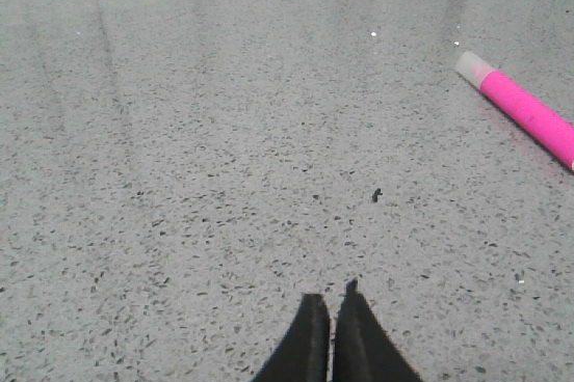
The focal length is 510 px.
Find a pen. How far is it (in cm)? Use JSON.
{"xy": [530, 115], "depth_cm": 27.1}
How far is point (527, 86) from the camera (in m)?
0.328
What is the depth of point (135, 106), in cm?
30.9
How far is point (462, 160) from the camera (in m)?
0.256
